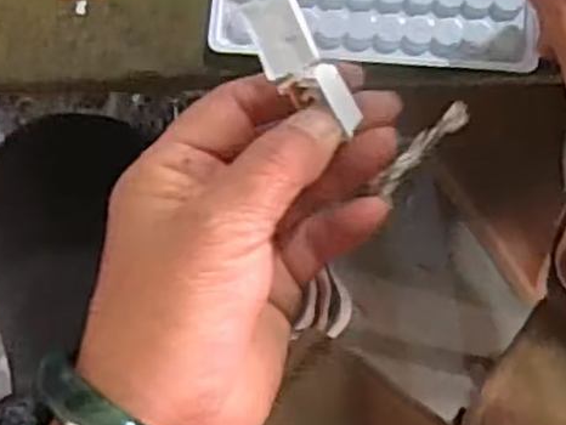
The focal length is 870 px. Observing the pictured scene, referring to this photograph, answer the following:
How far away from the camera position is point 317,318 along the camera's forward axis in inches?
32.00

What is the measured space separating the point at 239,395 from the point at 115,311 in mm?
47

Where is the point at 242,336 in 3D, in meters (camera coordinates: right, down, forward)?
(-0.012, 0.037, 0.265)

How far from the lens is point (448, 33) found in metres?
0.335

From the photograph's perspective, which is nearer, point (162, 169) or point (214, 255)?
point (214, 255)

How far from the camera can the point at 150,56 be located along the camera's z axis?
35.6 cm

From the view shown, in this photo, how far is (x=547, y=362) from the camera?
43.7cm

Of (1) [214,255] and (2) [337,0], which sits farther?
(2) [337,0]

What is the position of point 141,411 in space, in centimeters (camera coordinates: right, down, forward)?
(-3.8, 5.4, 25.2)

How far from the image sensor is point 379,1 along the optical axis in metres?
0.339

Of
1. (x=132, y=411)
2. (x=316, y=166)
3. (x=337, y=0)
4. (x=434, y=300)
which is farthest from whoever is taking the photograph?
(x=434, y=300)

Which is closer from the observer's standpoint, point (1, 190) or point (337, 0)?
point (337, 0)

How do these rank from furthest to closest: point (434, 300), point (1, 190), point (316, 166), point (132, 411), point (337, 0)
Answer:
point (434, 300), point (1, 190), point (337, 0), point (316, 166), point (132, 411)

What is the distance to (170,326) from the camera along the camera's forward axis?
0.255 m

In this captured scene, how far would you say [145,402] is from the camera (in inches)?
9.92

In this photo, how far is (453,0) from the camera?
33.6 cm

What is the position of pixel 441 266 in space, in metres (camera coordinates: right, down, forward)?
(0.186, 0.063, 1.016)

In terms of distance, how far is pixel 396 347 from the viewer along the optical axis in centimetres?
100.6

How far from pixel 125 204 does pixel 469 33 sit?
0.489ft

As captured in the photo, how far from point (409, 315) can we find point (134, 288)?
0.789 m

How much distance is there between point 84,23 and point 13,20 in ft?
0.094

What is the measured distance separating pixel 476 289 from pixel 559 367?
0.573m
